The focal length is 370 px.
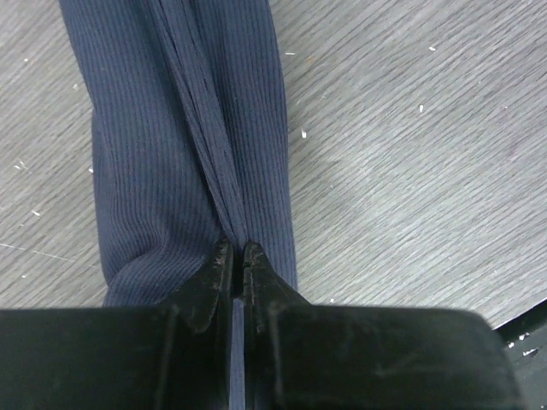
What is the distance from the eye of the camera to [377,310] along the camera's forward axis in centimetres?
3.5

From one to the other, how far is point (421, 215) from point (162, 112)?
119mm

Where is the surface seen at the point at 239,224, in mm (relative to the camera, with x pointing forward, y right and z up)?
(140, -13, -7)

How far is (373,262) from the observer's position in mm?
173

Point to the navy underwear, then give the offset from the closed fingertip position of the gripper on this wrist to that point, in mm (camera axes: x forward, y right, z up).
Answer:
(162, 128), offset (-10, -27, 48)

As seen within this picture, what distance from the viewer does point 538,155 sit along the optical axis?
0.165 m

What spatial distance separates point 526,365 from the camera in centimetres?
18.6

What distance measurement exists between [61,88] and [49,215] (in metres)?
0.058

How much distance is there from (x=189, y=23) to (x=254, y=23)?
2.4 cm

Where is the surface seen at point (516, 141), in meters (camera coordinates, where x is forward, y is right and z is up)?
(0.164, 0.102, 0.027)

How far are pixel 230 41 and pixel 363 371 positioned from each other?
133 millimetres

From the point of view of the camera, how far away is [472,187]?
0.167 m

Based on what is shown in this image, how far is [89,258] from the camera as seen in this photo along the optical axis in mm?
167

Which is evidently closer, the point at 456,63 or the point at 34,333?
the point at 34,333

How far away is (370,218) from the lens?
6.62 inches

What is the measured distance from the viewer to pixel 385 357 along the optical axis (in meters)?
0.032

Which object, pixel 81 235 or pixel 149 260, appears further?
pixel 81 235

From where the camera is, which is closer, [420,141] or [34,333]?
[34,333]
